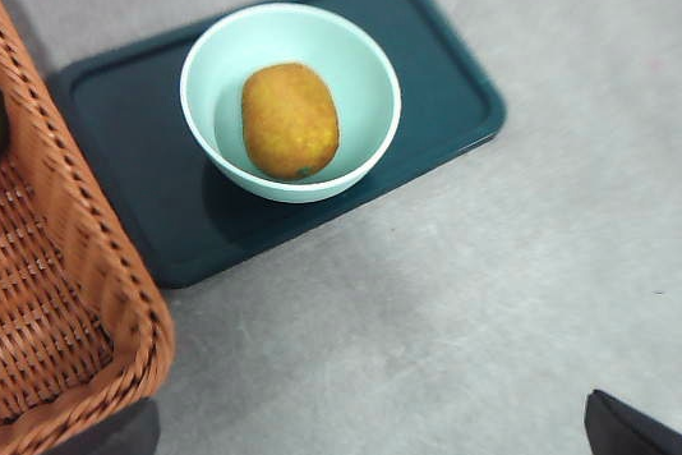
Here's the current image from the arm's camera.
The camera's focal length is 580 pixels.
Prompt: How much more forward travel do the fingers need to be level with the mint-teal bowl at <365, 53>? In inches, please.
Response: 10.7 inches

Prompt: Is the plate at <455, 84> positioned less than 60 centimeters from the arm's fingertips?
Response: yes

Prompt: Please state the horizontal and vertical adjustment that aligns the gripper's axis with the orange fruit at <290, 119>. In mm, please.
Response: 49 millimeters to the left, then 36 millimeters up

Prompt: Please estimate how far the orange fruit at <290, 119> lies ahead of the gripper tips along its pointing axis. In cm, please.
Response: 23.4 centimeters

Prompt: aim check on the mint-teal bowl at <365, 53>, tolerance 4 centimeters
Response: no

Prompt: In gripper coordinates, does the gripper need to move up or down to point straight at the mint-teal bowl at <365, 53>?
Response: up

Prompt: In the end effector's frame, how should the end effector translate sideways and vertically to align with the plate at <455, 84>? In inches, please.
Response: 2.2 inches to the right, then 2.0 inches up

